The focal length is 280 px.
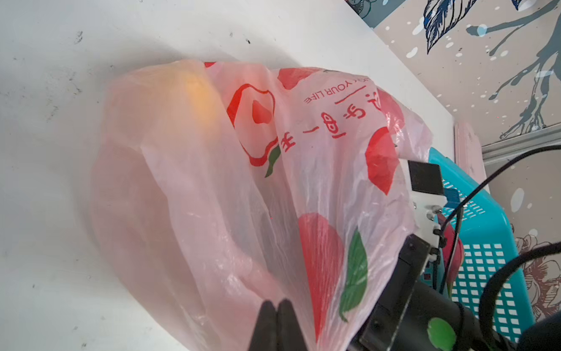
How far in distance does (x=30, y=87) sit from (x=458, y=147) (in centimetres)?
79.3

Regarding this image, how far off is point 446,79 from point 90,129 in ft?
2.489

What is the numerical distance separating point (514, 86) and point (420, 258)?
75.6cm

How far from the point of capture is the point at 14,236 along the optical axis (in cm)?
17.1

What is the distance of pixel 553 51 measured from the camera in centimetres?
60.0

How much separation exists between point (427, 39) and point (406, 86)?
0.105 meters

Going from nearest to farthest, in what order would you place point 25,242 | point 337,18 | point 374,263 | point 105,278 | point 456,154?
point 374,263 → point 25,242 → point 105,278 → point 337,18 → point 456,154

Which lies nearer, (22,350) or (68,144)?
(22,350)

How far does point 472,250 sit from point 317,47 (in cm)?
39.4

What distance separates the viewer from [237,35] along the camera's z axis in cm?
32.9

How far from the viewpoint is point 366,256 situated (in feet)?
0.505

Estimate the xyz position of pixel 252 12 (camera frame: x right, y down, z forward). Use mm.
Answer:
(-36, -200, 358)

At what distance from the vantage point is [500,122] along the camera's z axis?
2.601 feet

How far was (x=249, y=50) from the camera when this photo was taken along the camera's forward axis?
33.7cm

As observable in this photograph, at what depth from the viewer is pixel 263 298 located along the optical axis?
0.509 feet

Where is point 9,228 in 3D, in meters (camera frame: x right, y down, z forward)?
(-0.163, 0.029, 0.170)

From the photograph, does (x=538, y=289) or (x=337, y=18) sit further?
(x=538, y=289)

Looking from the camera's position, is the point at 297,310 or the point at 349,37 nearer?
the point at 297,310

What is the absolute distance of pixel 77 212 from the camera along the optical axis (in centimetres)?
19.3

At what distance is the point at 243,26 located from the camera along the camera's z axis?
34.0 centimetres

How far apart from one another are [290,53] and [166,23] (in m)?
0.174

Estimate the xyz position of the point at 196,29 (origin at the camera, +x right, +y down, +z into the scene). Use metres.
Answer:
(-0.090, -0.147, 0.292)

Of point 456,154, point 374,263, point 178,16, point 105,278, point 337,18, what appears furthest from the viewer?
point 456,154
